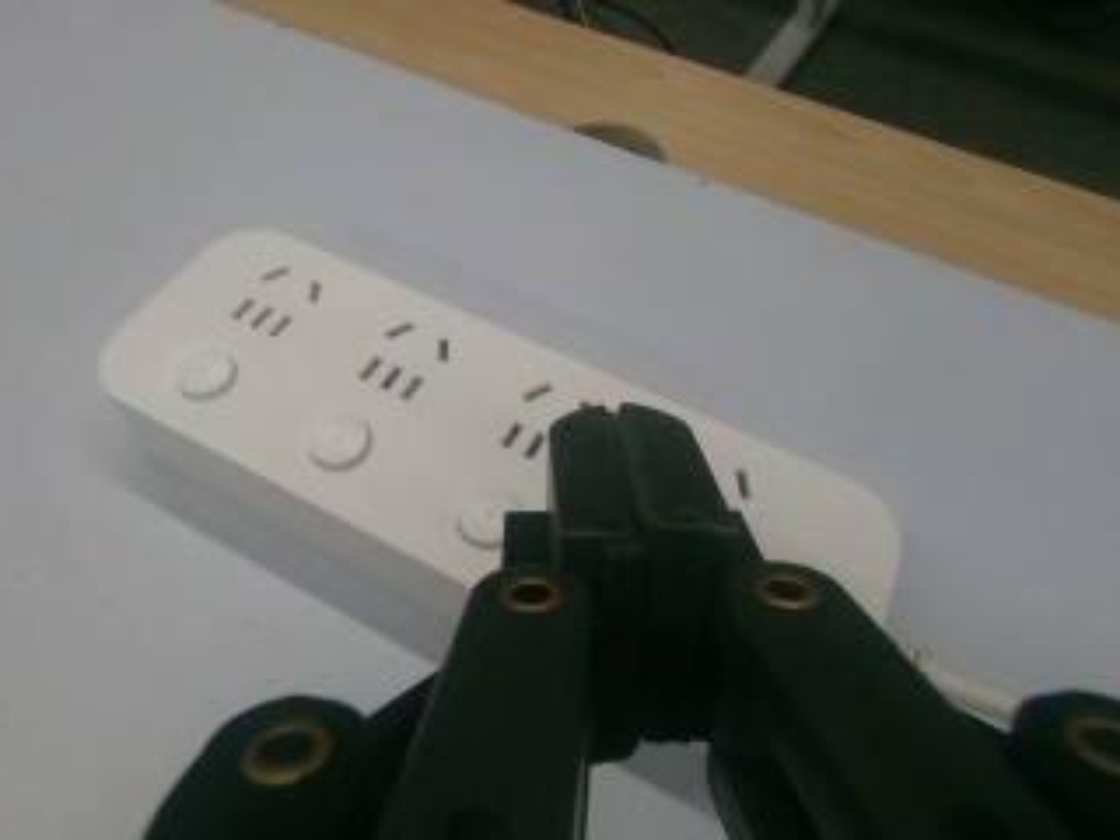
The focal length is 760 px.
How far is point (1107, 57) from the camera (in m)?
1.494
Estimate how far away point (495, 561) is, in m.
0.169
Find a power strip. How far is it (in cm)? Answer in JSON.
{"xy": [316, 383], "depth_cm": 19.2}
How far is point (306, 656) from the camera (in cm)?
18.7
